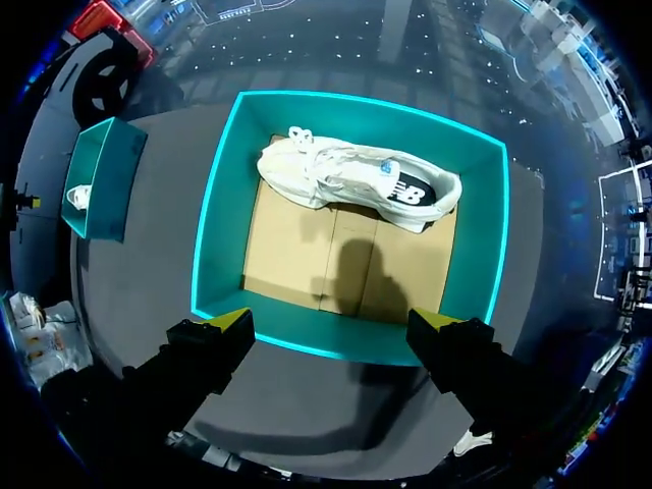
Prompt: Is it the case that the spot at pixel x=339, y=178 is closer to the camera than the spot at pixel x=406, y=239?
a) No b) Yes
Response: b) Yes

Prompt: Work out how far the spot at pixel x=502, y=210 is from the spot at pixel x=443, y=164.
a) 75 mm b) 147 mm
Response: b) 147 mm

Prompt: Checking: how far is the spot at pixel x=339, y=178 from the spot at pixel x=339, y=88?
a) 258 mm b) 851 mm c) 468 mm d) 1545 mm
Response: a) 258 mm

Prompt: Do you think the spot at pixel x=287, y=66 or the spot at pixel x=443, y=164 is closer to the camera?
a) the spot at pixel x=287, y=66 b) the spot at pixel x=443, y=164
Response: b) the spot at pixel x=443, y=164

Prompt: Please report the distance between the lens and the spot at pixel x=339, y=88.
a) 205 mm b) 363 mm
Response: b) 363 mm

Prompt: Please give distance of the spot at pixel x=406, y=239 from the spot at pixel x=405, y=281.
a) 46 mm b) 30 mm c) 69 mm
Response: c) 69 mm

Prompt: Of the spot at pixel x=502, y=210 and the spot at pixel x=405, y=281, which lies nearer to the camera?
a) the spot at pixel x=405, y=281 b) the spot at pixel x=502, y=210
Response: b) the spot at pixel x=502, y=210

